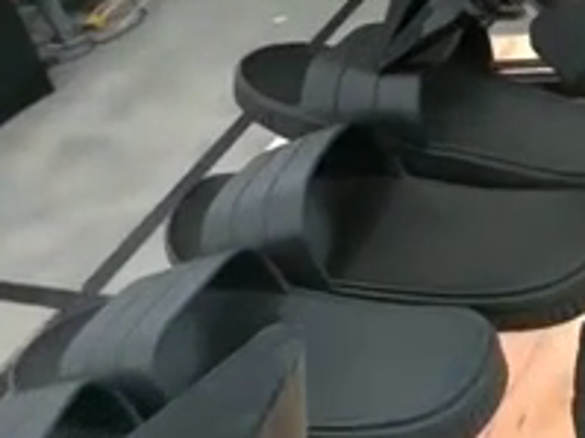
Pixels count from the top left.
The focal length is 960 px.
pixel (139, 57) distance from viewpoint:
3726 mm
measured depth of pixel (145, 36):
3891 mm
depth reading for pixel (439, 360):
383 mm
